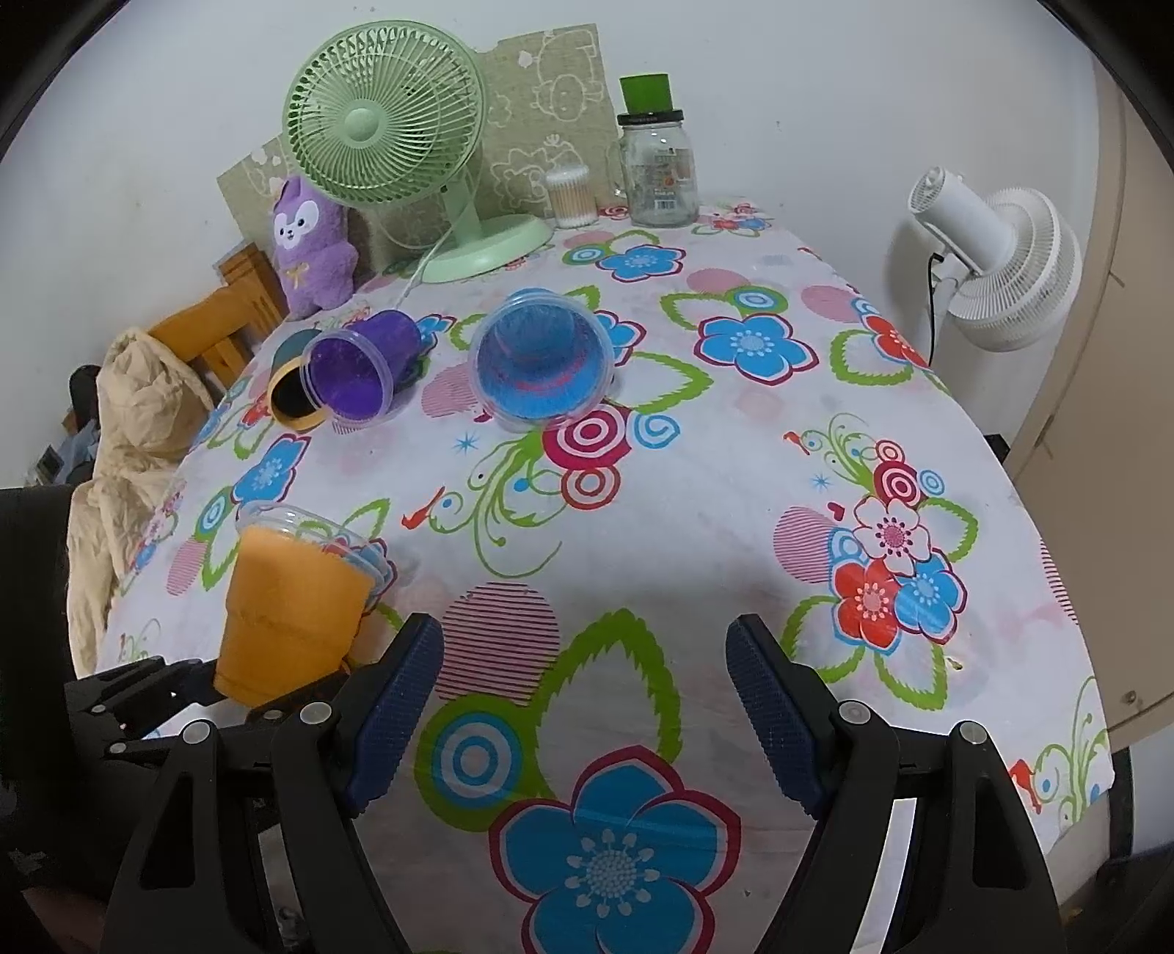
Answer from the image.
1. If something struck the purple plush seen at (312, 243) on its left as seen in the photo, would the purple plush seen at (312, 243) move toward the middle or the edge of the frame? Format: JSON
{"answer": "the middle"}
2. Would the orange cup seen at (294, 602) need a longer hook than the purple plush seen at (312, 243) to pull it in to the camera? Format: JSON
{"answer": "no"}
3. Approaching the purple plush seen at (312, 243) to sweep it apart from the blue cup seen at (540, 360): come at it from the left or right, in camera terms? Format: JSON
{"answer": "right"}
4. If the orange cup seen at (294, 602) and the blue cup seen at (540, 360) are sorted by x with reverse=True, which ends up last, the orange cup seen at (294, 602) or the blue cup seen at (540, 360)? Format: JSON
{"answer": "the orange cup"}
